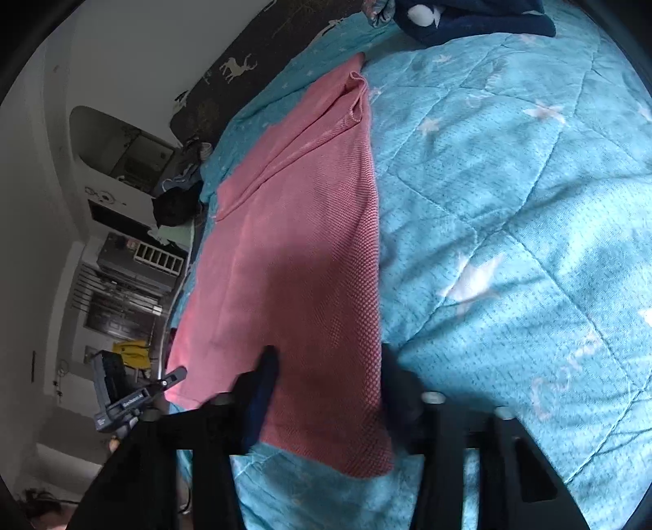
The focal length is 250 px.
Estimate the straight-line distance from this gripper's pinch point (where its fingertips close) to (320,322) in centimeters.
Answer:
1.8

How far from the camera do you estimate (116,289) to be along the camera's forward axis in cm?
341.9

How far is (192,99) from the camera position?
0.970m

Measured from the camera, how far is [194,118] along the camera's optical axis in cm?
103.8

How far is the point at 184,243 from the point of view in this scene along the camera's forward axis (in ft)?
4.128

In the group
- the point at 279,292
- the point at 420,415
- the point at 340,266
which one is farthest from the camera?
the point at 279,292

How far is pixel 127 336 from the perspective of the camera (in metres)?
3.564

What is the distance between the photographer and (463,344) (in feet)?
0.275

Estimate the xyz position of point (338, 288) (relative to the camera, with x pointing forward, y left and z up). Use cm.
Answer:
(12.8, -0.5, -0.1)

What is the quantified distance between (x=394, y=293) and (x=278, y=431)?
9.7 cm

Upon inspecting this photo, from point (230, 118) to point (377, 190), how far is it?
1217mm

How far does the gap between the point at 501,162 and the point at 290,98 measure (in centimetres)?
77.9

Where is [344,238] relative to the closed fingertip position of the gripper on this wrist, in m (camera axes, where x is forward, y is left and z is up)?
(0.010, -0.008, 0.063)

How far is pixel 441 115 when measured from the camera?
0.412 ft

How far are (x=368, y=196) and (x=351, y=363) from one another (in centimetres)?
9.1

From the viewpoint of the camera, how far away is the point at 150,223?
2.830 m

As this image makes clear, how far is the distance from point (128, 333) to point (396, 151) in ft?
17.072

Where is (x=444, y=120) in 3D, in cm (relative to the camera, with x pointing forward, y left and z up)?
(12.2, -7.5, 10.6)

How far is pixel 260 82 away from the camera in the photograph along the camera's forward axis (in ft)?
2.555

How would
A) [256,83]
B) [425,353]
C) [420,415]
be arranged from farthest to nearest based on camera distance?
[256,83] > [425,353] > [420,415]

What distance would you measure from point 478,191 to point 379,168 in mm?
74

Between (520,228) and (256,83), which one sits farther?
(256,83)

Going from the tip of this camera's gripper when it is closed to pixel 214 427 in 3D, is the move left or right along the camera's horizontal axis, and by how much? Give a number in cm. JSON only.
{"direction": "left", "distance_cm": 3.6}

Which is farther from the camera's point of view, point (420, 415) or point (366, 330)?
point (366, 330)

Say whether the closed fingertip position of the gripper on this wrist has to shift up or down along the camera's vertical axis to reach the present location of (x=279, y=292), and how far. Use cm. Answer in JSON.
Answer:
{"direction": "up", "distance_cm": 3.2}

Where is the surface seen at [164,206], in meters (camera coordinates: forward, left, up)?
(1.088, 0.866, 0.424)

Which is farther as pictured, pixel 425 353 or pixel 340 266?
pixel 340 266
